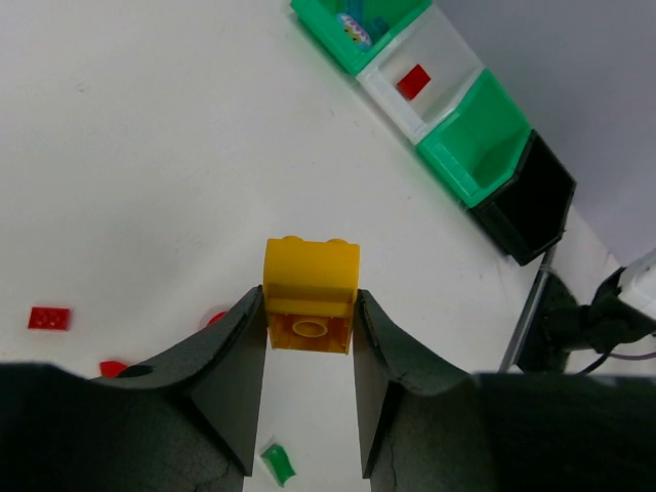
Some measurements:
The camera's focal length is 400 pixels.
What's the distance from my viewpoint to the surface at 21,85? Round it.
34 centimetres
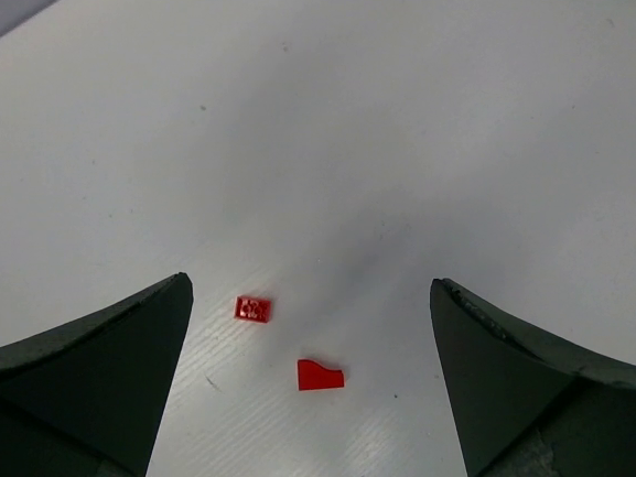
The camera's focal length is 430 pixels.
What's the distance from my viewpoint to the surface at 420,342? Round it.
32 centimetres
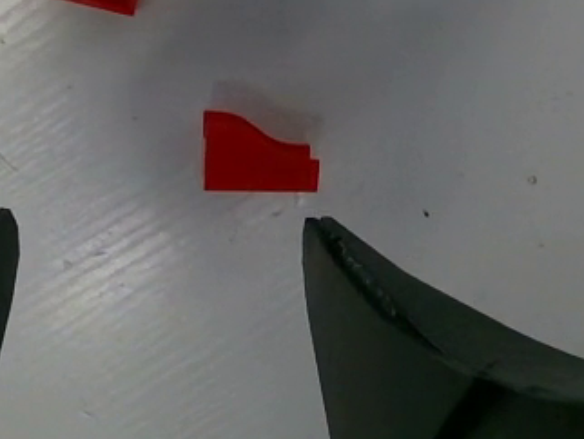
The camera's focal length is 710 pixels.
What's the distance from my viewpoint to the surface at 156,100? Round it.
20 centimetres
